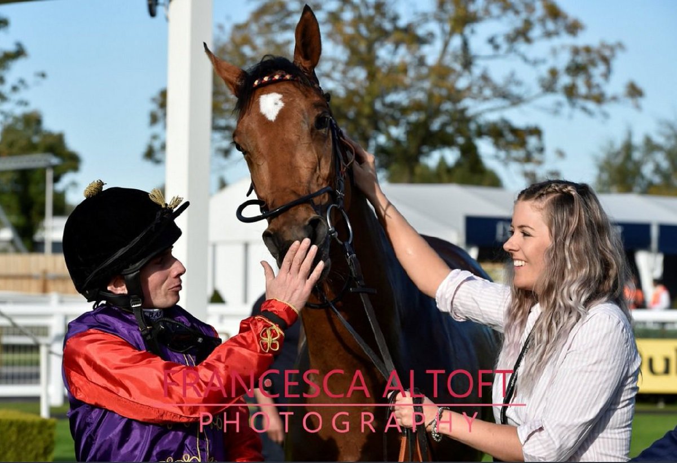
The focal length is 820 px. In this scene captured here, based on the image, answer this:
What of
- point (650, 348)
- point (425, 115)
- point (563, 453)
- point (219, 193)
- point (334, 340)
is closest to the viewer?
point (563, 453)

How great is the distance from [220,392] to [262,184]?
0.72 meters

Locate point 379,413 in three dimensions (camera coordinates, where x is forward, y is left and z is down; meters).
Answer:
(2.74, -0.14, 0.60)

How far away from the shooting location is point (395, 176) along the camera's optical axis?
2384 cm

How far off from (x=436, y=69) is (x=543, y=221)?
19.3 m

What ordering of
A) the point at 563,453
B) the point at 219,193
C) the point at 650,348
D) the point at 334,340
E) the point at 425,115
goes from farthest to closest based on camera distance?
the point at 425,115, the point at 219,193, the point at 650,348, the point at 334,340, the point at 563,453

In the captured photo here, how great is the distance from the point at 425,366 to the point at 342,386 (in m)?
0.36

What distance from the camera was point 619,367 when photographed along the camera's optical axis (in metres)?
2.00

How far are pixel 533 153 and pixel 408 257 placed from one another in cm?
2045

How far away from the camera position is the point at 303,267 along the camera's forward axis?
216 cm

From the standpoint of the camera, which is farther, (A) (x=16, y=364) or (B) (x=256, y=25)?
(B) (x=256, y=25)

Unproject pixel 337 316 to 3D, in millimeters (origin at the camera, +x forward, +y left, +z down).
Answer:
(2701, 5, 277)

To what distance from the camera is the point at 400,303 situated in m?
2.89

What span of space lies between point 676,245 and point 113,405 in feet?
60.2

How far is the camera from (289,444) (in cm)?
307

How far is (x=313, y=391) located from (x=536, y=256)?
3.20ft

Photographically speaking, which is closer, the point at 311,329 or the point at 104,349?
the point at 104,349

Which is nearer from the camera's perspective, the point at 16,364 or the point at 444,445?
the point at 444,445

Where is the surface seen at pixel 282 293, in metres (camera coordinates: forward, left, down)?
(2.13, 0.14, 0.16)

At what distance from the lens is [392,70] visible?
21516 millimetres

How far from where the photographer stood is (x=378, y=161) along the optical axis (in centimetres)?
2225

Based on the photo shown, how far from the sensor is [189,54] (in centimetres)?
459

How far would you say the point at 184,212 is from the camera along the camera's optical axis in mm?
4621
